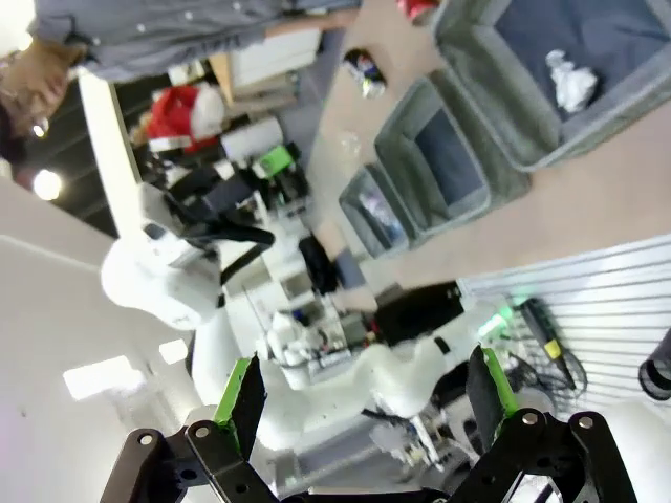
Question: Which is the closer of the two, the spot at (447,327) or the spot at (536,203)?
(a) the spot at (447,327) (b) the spot at (536,203)
Answer: b

Question: Tell me if the spot at (239,125) is beyond 400 cm from the camera.
(a) No (b) Yes
Answer: b

Question: From the spot at (155,439), how far is the spot at (447,327)?
(a) 24 cm (b) 48 cm (c) 99 cm
Answer: c

Question: How far into the scene is the spot at (305,86), counting from the camera?
(a) 188 cm (b) 374 cm
Answer: b

Question: Work out how far the spot at (49,488) is from the camera's viewpoint.
(a) 116 cm (b) 234 cm
Answer: a

